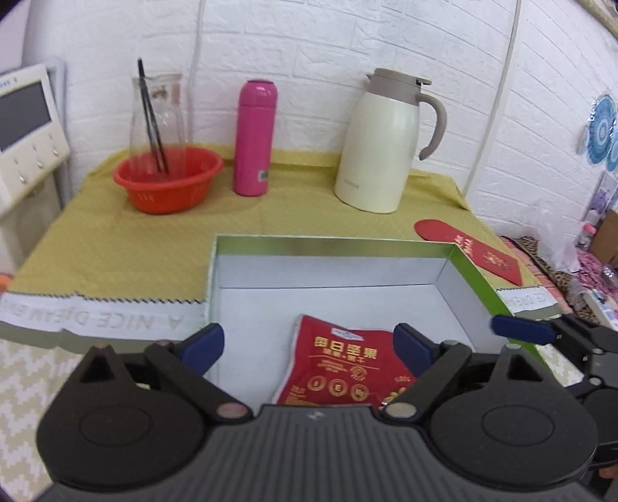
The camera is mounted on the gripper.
Say the depth of the spot at (500, 246). Give it in inches. Format: JSON
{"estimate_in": 20}
Between the spot at (282, 336) and the spot at (500, 246), what's the distance in inches? Format: JSON
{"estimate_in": 19}
camera to the spot at (282, 336) distance pls
Give it in inches. Format: JSON
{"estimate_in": 10}
distance the spot at (443, 196) and the spot at (515, 57)
Give it in inches. Format: JSON
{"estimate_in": 17}
Which is the far one, the spot at (396, 182) or the spot at (197, 184)? Format: JSON
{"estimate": "spot at (396, 182)"}
Estimate how far from the lens the spot at (370, 198) is. Give it in inches. Format: JSON
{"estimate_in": 20}
